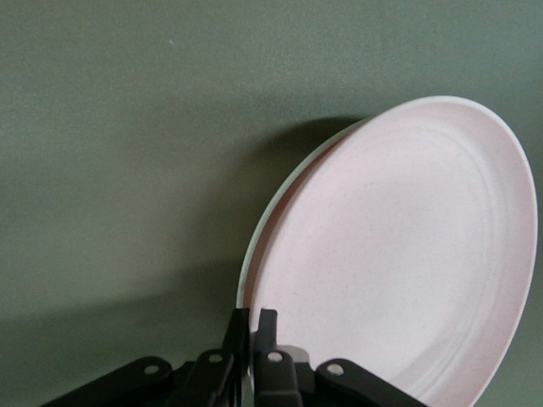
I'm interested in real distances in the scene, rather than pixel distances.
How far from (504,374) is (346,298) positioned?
202mm

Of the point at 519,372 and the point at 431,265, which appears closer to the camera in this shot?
the point at 431,265

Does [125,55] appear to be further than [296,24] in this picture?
No

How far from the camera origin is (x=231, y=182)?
0.597 feet

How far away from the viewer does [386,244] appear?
19.3 cm

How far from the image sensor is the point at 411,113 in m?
0.16

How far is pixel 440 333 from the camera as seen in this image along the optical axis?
220 mm

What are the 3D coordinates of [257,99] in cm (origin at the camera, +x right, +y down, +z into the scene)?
(-0.7, -5.1, 17.8)

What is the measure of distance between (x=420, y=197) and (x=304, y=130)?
70mm

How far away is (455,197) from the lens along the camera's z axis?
0.651ft

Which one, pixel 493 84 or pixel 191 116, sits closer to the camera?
pixel 191 116

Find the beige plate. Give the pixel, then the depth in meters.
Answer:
(255, 260), 0.158 meters

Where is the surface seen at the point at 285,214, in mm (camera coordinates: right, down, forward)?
(6, 5, 152)

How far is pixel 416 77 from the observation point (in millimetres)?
205

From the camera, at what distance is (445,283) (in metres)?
0.22

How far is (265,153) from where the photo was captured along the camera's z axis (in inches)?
7.28

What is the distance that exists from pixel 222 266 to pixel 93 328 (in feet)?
0.22

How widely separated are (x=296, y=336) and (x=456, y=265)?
111 millimetres
